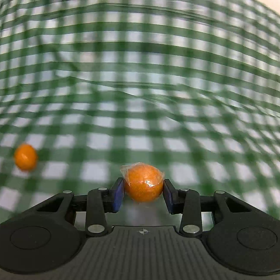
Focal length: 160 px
Input: If I'm looking through this camera, how far away is the wrapped orange fruit near x=143, y=183? Roughly is fine. Spell it out.
Output: five inches
Input: For the log: distance between the wrapped orange fruit near x=143, y=183 and the spot at x=125, y=142? Roughly is fine. Spell it out.
Output: five inches
Input: Find the distance between the spot at x=237, y=42 and the camera. Roughly is fine. Spell it out.
Output: fourteen inches
Input: The spot at x=125, y=142 further away than the spot at x=92, y=178? (Y/N)
Output: Y
Input: Measure the straight-line distance from the spot at x=231, y=179 to the spot at x=93, y=58. Roughly is fine. Spell it out.
Output: sixteen inches
